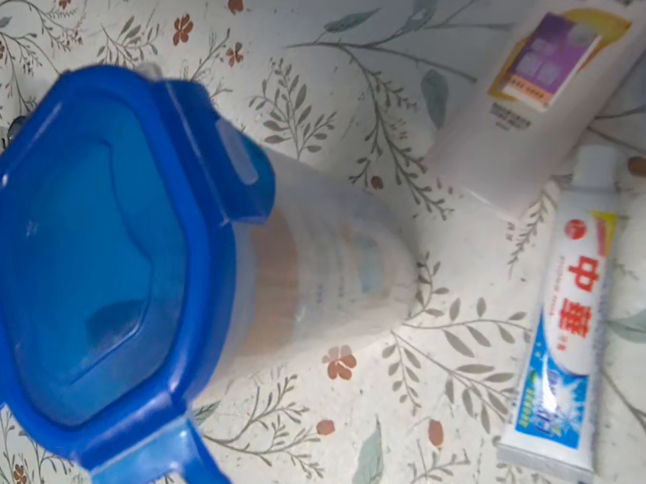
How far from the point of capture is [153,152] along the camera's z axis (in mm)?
98

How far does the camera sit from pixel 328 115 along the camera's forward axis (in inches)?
9.95

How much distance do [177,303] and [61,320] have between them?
0.034m

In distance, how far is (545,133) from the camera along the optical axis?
18.7cm

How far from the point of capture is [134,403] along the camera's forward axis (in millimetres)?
99

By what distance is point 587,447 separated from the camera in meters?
0.193

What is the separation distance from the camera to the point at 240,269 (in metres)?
0.101

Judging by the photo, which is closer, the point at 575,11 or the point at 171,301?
the point at 171,301

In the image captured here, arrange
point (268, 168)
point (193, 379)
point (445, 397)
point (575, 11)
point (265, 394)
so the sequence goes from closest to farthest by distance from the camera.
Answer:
point (193, 379), point (268, 168), point (575, 11), point (445, 397), point (265, 394)

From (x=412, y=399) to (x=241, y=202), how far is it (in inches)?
6.00

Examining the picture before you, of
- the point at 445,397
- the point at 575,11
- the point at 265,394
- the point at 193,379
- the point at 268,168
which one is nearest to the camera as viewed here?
the point at 193,379

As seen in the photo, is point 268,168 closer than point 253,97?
Yes

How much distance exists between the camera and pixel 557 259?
19.0cm

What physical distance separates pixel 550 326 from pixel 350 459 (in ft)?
0.335

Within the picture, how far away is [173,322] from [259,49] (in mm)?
207

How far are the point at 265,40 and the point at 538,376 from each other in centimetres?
19.2

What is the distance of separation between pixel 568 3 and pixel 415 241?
0.095 m

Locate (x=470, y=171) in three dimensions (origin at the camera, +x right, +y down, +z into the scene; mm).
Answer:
(50, -23, 194)

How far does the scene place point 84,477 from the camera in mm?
318

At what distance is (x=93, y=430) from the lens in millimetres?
103

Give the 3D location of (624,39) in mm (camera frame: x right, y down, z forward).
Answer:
(93, -59, 182)

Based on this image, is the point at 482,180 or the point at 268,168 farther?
the point at 482,180

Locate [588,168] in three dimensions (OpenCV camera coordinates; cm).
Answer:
(8.4, -2.3, 18.7)
